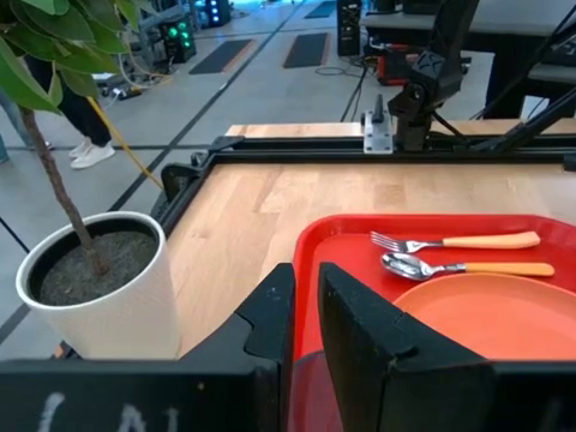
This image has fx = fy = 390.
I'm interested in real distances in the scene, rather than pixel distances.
The spot at (299, 31) and the spot at (18, 234) sit about 14 feet from each other.
The spot at (520, 81) and the spot at (211, 91) sit about 11 feet from each other.
The spot at (553, 83) and the spot at (31, 246) sit about 7 feet from each other.
